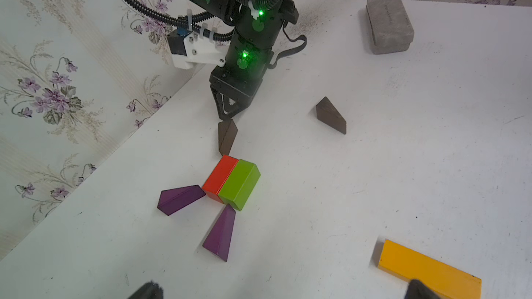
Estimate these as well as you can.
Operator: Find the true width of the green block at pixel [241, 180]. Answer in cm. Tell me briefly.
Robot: The green block at pixel [241, 180] is roughly 3.7 centimeters across.
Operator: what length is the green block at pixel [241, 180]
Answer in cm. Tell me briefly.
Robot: The longest side of the green block at pixel [241, 180] is approximately 6.3 centimeters.
